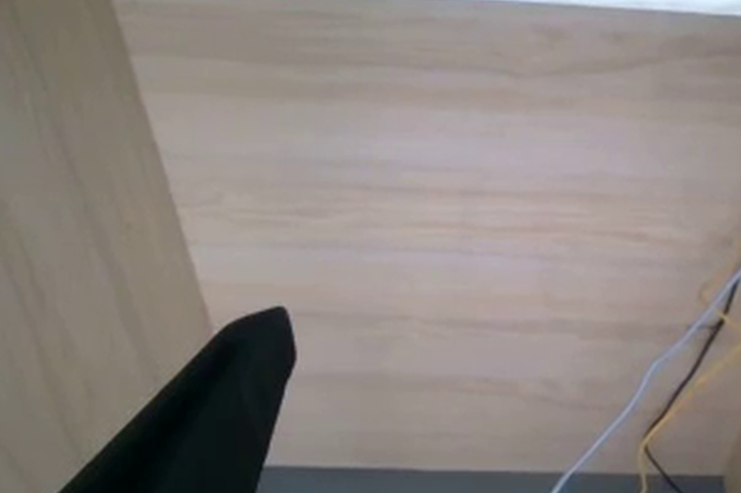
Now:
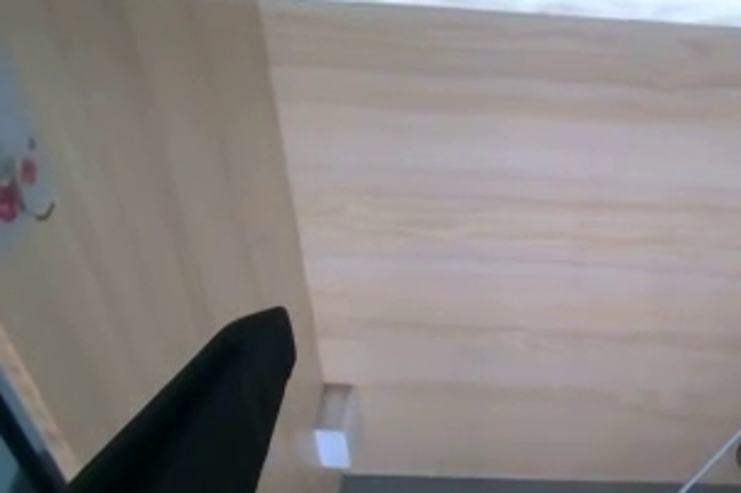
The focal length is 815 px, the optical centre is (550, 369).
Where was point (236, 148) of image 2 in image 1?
[80, 132]
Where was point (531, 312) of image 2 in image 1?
[420, 300]
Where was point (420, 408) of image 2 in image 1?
[324, 396]
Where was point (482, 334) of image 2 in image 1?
[374, 322]
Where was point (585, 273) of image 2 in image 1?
[468, 261]
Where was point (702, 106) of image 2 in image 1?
[562, 93]
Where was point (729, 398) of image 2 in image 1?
[630, 387]
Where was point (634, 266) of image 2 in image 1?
[516, 253]
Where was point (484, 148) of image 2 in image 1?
[351, 135]
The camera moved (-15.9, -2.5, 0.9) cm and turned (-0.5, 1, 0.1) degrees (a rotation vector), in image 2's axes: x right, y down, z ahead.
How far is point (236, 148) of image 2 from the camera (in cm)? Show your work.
Match in image 1: (80, 132)
Lens distortion: small
With the camera's turn undone = (80, 132) rotated by (0.5, -1, -0.1) degrees = (59, 123)
Disparity in x = 59 - 236 = -177 px
Pixels from centre = 59 - 550 = -491 px
Depth = (focal length * move right - pixels from centre * move ahead) / disparity = (815 * (-15.9) - (-491) * 0.9) / (-177) = (-12958.5 - (-441.9)) / (-177) = -12516.6 / (-177) = 70.7 cm
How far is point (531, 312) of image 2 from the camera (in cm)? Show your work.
Match in image 1: (420, 300)
Lens distortion: small
With the camera's turn undone = (420, 300) rotated by (0.5, -1, -0.1) degrees = (405, 293)
Disparity in x = 405 - 531 = -126 px
Pixels from centre = 405 - 550 = -145 px
Depth = (focal length * move right - pixels from centre * move ahead) / disparity = (815 * (-15.9) - (-145) * 0.9) / (-126) = (-12958.5 - (-130.5)) / (-126) = -12828 / (-126) = 101.8 cm
